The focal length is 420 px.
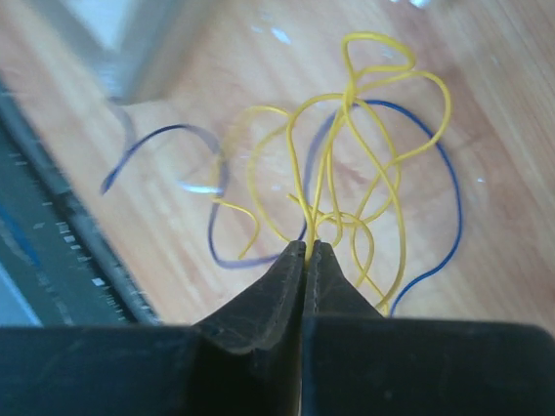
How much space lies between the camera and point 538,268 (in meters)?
0.174

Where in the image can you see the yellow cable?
(348,127)

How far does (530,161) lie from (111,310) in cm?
32.6

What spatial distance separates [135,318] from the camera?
360 mm

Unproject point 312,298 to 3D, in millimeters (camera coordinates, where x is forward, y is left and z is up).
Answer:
(93, -8, -20)

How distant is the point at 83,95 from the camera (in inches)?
11.34

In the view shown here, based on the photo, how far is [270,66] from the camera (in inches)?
8.23

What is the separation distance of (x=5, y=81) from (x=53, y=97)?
5.1 cm

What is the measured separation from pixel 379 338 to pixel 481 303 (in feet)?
0.618

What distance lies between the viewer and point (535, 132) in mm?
157

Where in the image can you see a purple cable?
(458, 201)

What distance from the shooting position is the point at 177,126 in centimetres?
25.5

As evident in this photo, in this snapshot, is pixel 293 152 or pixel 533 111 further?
pixel 293 152

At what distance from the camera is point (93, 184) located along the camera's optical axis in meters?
0.317

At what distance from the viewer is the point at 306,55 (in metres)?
0.197

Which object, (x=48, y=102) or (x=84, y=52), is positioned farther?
(x=48, y=102)

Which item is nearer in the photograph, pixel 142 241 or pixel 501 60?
pixel 501 60

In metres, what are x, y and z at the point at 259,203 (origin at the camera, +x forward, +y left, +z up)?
(0.243, 0.010, 0.003)

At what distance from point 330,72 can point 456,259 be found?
0.350 feet
